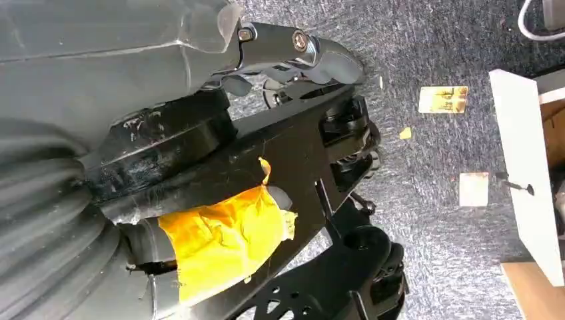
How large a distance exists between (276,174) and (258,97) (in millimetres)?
322

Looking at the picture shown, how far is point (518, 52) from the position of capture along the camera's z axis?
354mm

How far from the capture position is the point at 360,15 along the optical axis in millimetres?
381

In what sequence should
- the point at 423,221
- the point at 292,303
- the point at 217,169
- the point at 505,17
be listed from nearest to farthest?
the point at 217,169
the point at 292,303
the point at 505,17
the point at 423,221

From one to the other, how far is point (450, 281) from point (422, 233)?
0.099 metres

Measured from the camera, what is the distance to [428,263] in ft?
1.631

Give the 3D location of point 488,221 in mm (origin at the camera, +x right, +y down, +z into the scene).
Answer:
(309, 87, 441)

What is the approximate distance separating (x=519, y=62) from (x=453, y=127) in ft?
0.349

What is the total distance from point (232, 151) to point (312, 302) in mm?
147

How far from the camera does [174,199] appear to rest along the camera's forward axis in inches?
4.98

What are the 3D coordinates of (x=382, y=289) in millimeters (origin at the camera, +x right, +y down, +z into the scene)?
(80, 107, 245)

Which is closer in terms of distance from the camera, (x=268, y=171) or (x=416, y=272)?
(x=268, y=171)

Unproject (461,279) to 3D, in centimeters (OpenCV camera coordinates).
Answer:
(29.1, 19.3, 48.2)

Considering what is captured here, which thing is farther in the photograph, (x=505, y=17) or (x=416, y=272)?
(x=416, y=272)

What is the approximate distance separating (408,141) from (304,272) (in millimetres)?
278

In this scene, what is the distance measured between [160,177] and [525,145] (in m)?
0.397

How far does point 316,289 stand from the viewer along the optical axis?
0.235m

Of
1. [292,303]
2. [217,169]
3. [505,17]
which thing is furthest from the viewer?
[505,17]

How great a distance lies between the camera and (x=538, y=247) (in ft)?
1.231

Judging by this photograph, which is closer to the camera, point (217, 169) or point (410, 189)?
point (217, 169)

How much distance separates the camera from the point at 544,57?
0.350m

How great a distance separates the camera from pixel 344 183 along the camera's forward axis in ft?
0.673

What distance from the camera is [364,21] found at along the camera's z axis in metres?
0.382
